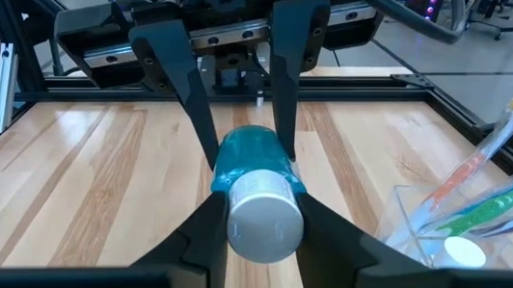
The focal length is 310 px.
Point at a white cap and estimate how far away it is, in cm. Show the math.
Location: (265, 219)
Opposite edges: (265, 170), (265, 262)
Apparent size = 262 − 170 = 92 px
Physical size ≈ 2.8 cm
Distance = focal length × physical size ÷ apparent size = 310 × 2.8 ÷ 92 = 9.4 cm
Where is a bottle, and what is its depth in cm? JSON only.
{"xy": [255, 177], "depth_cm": 10.0}
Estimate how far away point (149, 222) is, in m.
0.340
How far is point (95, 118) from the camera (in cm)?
52.5
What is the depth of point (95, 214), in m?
0.350
